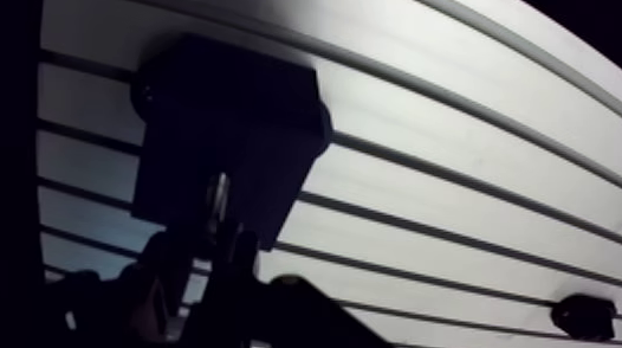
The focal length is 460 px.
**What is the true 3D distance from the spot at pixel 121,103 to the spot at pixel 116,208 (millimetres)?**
87 mm.

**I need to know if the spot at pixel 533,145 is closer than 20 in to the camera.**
Yes.

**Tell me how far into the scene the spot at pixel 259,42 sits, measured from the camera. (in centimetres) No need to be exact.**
24 cm.

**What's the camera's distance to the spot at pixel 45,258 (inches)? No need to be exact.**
13 in.

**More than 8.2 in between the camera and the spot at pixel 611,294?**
Yes.

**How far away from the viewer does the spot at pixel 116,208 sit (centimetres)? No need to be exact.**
30 cm.

